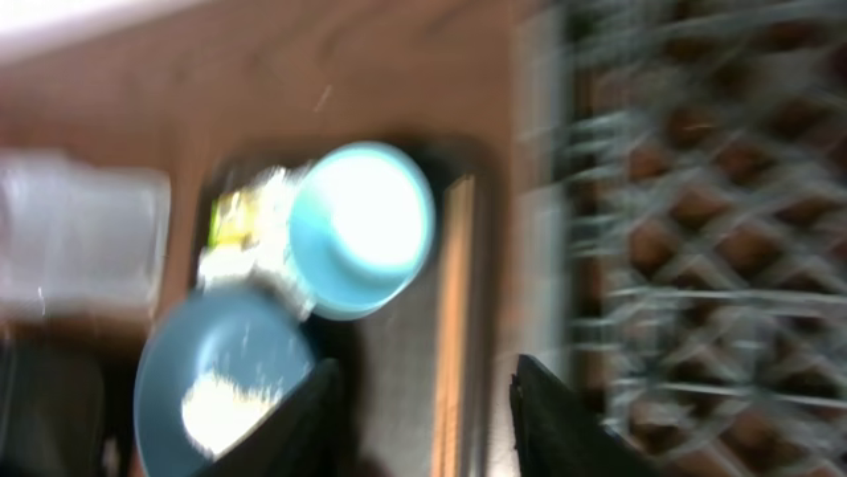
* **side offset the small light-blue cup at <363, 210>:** left: 4.9 centimetres
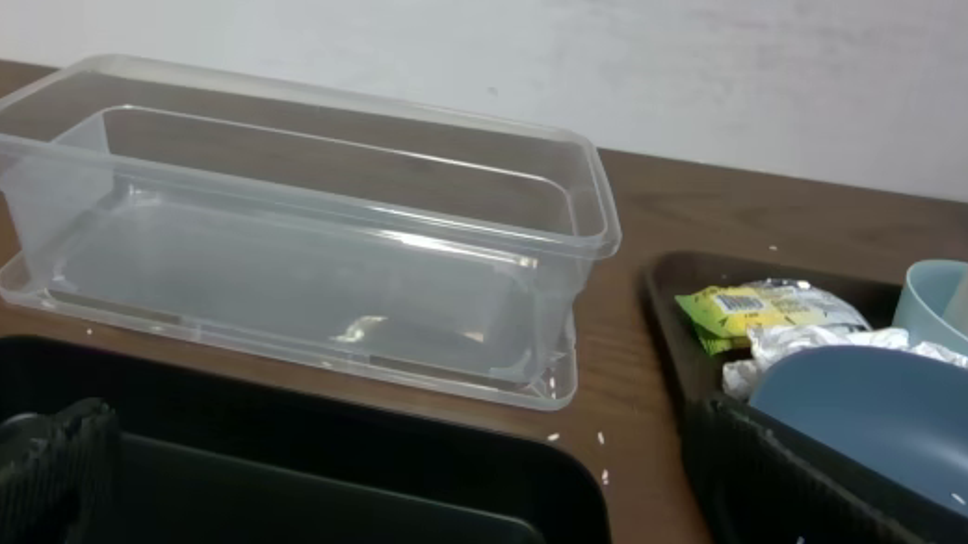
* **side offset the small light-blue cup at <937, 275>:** right: 33.8 centimetres
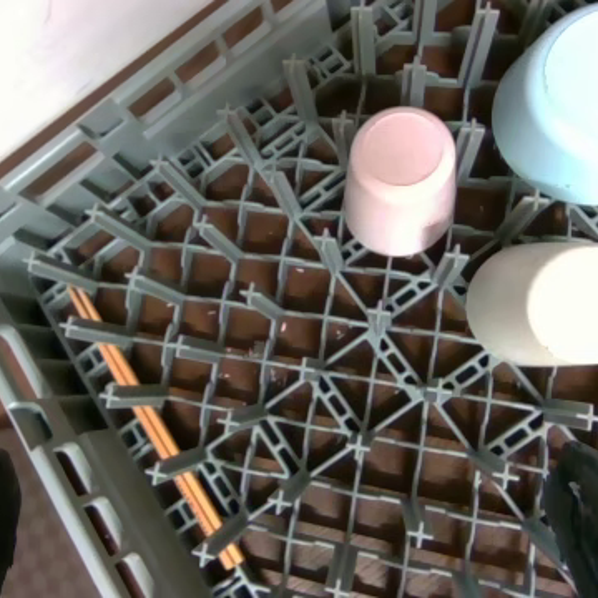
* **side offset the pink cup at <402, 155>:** right: 6.9 centimetres
